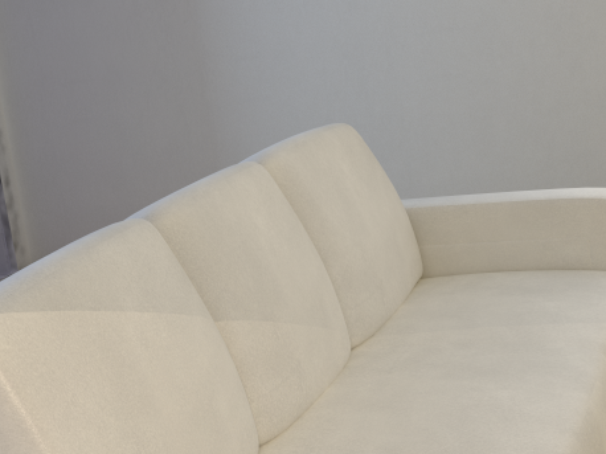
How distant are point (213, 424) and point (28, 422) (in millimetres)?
455

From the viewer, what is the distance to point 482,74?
504 cm

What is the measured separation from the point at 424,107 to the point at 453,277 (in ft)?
6.38

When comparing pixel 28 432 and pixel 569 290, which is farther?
pixel 569 290

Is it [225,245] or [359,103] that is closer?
[225,245]

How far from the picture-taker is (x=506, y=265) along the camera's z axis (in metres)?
3.31

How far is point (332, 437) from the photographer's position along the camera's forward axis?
7.44ft

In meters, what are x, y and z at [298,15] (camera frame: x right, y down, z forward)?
(-0.02, -0.94, 5.24)

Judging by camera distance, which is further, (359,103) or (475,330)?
(359,103)

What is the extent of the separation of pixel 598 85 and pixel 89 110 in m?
2.37

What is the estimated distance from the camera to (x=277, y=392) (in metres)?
2.32

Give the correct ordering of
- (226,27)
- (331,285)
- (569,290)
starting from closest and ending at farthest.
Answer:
(331,285) < (569,290) < (226,27)

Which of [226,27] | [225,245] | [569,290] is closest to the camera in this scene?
[225,245]

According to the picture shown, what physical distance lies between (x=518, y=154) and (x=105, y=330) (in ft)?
11.3

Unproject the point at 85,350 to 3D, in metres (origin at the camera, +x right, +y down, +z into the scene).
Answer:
(-0.34, 0.19, 1.81)

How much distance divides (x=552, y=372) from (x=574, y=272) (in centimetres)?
79

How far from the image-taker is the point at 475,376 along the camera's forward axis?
2477mm

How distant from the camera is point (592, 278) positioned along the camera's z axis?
10.3 ft

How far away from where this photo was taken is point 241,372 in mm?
2259

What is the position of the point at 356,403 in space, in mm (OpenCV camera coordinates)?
(106, 357, 2415)

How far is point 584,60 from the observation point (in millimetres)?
4888

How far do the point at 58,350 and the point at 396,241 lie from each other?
1528 mm

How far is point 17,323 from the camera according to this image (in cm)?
172
